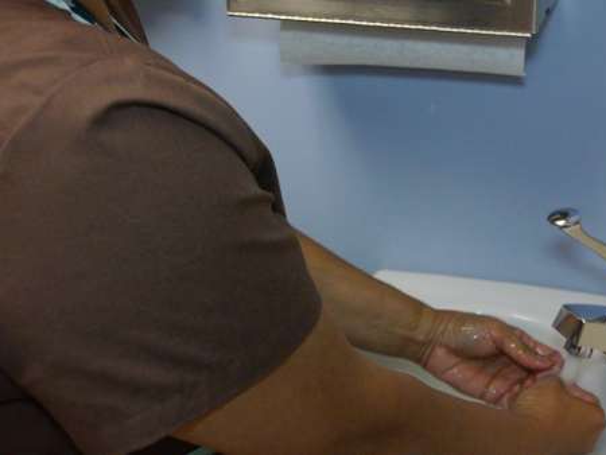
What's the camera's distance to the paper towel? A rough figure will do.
1.2 m
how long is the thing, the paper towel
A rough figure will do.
0.2 m
